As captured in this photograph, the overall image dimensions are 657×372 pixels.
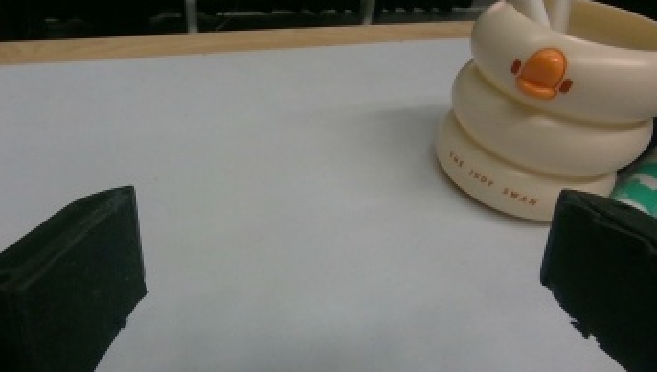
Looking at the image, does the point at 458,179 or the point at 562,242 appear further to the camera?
the point at 458,179

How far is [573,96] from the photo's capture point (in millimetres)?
189

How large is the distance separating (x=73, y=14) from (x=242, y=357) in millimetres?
1858

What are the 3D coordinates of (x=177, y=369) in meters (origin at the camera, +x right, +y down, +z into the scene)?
(-0.057, 0.069, 0.152)

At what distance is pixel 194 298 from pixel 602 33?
26.0cm

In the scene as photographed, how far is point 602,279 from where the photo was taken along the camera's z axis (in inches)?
3.07

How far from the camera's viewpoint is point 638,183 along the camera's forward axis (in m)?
0.247

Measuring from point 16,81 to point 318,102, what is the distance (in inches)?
8.68

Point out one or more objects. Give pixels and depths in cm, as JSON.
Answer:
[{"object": "orange duck bill", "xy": [541, 71], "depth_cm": 18.8}]

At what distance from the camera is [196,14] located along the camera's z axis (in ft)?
5.158

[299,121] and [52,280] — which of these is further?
[299,121]

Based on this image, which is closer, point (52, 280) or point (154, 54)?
point (52, 280)

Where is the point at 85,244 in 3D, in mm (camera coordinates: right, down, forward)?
(-39, 9, 65)

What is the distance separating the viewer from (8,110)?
0.259m

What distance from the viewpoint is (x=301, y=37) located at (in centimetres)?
45.9

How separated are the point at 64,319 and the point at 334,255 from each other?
152mm

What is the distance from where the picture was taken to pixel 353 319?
17.9 cm

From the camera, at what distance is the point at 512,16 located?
20.6 centimetres
